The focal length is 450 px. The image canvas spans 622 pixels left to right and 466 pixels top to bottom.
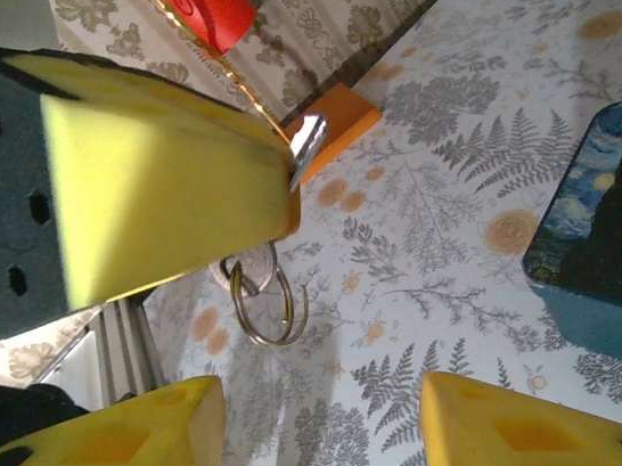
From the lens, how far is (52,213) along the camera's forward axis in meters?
0.07

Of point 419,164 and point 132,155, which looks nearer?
point 132,155

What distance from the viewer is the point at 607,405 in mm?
236

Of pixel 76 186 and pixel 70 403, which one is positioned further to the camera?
pixel 70 403

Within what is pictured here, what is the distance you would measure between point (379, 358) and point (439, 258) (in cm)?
9.4

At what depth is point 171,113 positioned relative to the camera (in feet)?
0.26

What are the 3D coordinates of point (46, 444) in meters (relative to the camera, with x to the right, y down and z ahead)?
(-0.039, 0.031, 0.066)

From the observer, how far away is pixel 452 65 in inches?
20.14

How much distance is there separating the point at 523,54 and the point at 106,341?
0.61 metres

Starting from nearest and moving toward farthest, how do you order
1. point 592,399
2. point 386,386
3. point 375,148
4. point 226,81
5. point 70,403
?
1. point 592,399
2. point 386,386
3. point 70,403
4. point 375,148
5. point 226,81

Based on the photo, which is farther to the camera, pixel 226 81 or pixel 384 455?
pixel 226 81

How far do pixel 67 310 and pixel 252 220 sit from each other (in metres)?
0.04

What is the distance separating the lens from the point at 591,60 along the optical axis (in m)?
0.39

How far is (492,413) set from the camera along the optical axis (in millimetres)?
72

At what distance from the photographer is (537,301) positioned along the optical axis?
0.959 ft

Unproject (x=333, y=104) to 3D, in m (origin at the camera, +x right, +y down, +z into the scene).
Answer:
(0.029, -0.171, 0.588)

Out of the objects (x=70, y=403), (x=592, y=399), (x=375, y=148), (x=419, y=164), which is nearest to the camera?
(x=592, y=399)

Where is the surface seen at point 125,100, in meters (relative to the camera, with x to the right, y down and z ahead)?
(-0.033, -0.023, 0.078)

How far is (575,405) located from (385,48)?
619 mm

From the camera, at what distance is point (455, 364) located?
0.986 feet

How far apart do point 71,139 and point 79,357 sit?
65.1 centimetres

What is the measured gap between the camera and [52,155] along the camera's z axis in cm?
6.9

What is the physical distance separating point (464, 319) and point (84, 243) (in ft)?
0.95
